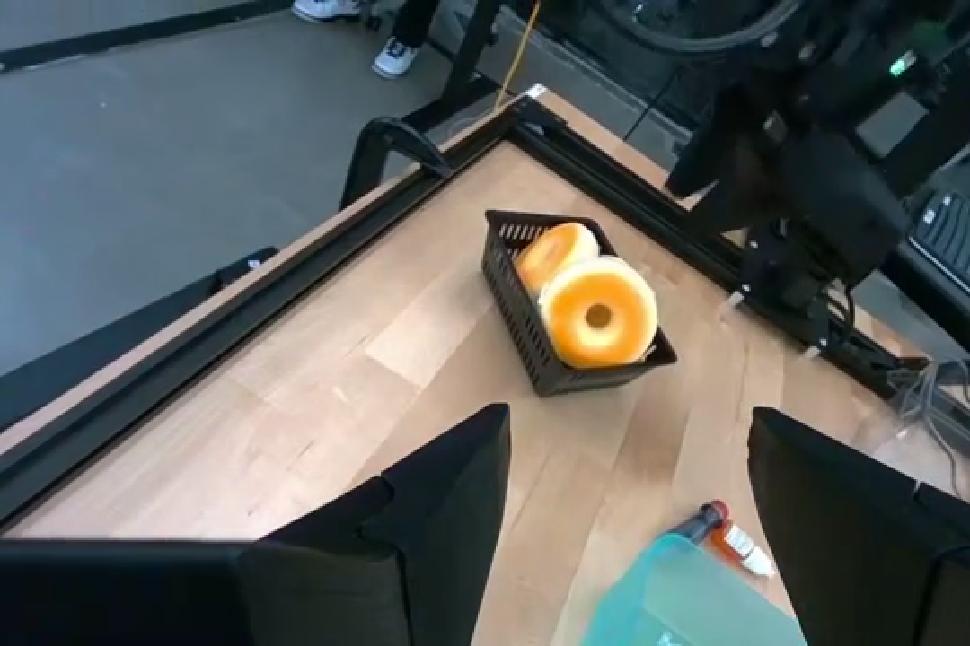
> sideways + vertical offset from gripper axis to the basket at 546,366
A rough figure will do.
Shift 0.03 m left and 0.11 m down.
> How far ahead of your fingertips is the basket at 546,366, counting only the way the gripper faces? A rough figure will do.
Looks like 0.28 m.
